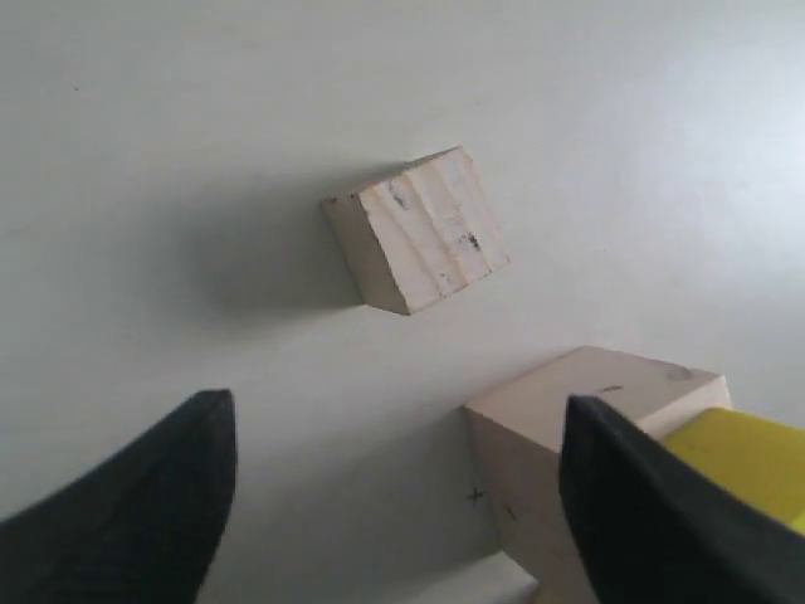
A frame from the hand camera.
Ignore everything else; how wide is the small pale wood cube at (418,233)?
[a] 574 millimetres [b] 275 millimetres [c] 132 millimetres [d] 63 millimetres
[d]
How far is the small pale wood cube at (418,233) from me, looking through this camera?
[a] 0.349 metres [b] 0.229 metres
[b]
